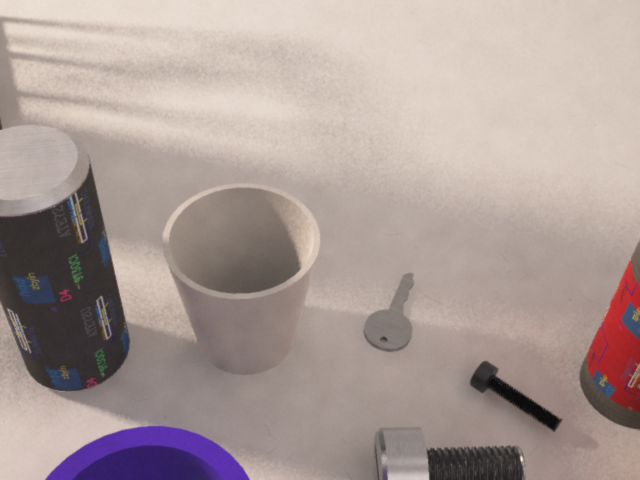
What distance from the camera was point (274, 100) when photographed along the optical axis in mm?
587

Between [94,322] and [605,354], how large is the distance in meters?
0.242

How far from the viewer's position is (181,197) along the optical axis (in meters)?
0.519

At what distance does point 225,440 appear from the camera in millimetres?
408

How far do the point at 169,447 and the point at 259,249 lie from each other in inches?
4.93

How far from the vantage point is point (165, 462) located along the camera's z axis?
362 mm

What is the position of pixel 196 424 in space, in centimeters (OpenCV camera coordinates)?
(-6.0, 9.0, 41.3)

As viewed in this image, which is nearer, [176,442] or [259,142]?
[176,442]

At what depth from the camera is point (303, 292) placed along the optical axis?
15.68 inches

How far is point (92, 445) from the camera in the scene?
35.1 centimetres

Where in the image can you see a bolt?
(513, 396)

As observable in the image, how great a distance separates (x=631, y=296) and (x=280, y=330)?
16.1cm

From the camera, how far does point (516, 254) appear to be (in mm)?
496

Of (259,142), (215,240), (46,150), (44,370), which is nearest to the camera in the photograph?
(46,150)

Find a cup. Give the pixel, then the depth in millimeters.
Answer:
(242,259), 447 millimeters

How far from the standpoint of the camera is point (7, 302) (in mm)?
373

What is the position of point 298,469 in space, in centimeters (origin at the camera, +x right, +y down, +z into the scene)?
(-1.0, 10.8, 39.9)

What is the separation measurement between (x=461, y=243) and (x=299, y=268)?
121 millimetres
